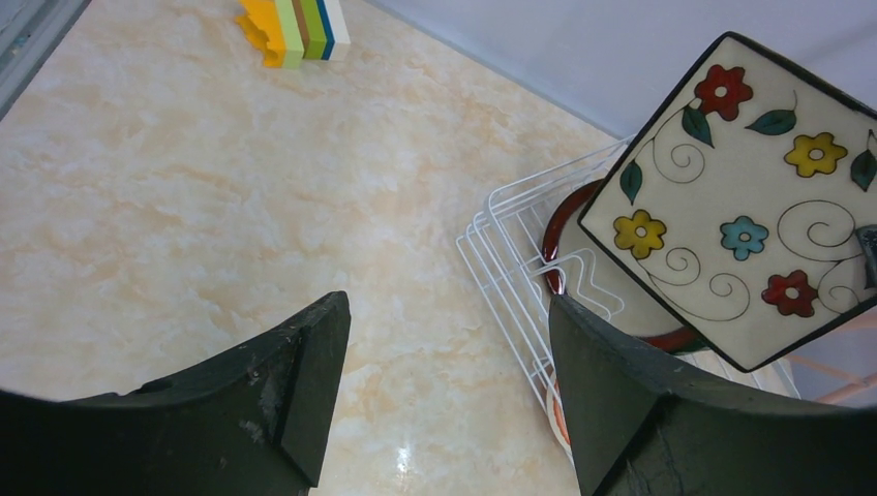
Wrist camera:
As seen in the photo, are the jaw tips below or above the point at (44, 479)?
Above.
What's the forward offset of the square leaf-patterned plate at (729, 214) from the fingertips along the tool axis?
Approx. 0.181 m.
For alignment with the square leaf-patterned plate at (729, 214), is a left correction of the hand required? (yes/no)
No.
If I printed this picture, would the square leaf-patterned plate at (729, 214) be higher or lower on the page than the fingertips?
Higher.
